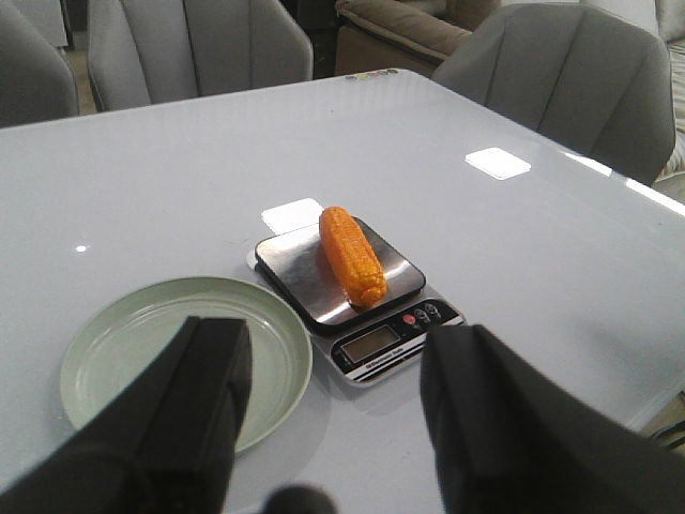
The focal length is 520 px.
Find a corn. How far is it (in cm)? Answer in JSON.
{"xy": [353, 259], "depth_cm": 48.2}
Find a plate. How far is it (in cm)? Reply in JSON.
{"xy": [120, 342], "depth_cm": 45.8}
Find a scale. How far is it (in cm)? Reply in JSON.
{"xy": [367, 343], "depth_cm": 47.2}
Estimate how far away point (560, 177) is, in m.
0.824
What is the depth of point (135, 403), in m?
0.084
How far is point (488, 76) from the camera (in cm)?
112.8
